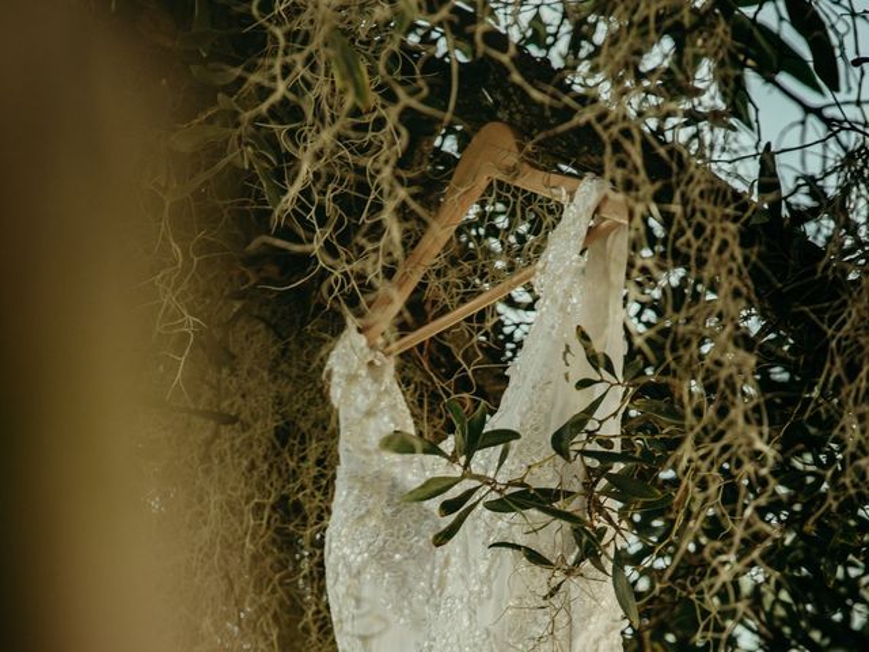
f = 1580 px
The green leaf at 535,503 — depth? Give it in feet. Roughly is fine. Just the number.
5
